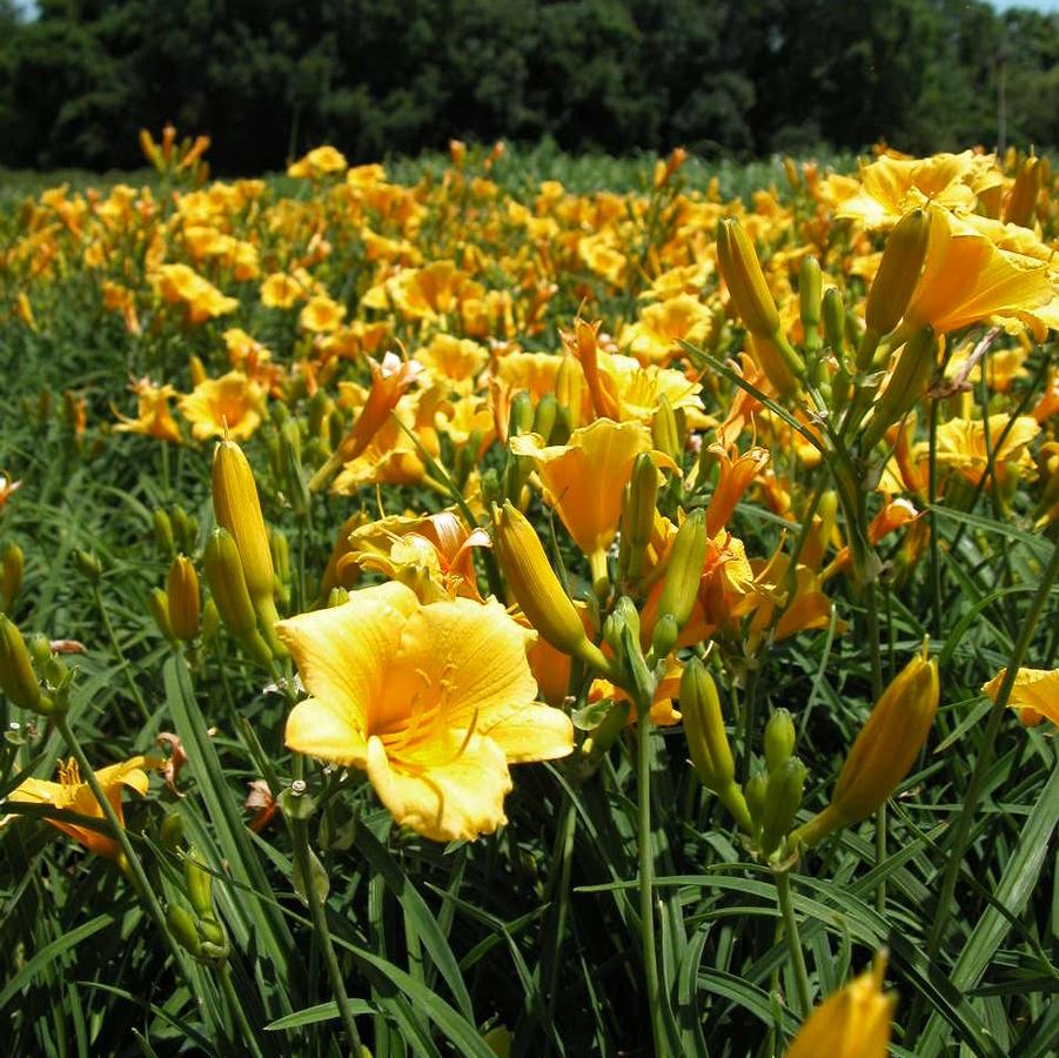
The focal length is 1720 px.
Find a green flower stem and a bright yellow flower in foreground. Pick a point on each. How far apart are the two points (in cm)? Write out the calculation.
Green flower stem: at (126, 849), depth ≈ 50.7 cm
Bright yellow flower in foreground: at (422, 704), depth ≈ 46.6 cm
Difference across the image ≈ 10.2 cm
Depth difference = 50.7 − 46.6 = 4.1 cm
Distance = √(difference across the image² + depth difference²) = √(10.2² + 4.1²) = 11.0 cm
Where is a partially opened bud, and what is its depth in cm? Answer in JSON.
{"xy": [887, 742], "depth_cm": 44.4}
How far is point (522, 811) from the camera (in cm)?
65.9
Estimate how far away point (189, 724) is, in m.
0.625
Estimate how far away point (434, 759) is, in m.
0.456
